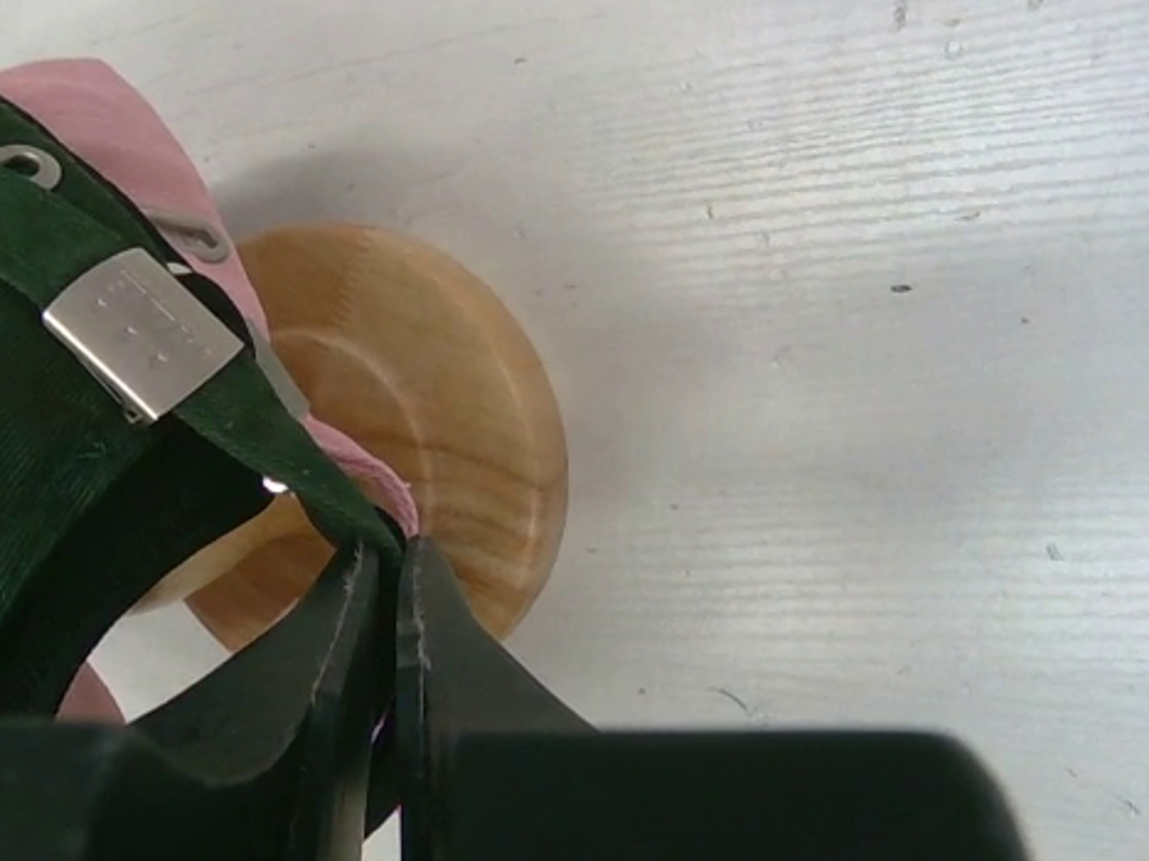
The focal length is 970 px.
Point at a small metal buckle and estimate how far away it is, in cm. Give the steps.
Location: (129, 321)
Edge pixels: (87, 272), (195, 390)
Size in pixels = √((195 - 87)² + (390 - 272)²) = 160 px
Real size ≈ 2.4 cm
Distance = focal length · real size / size in pixels = 970 · 2.4 / 160 = 14.6 cm
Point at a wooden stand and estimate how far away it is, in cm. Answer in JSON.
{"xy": [402, 350], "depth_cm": 28.2}
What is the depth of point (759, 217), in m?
0.25
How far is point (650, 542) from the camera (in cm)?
27.9
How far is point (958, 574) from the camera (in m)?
0.24
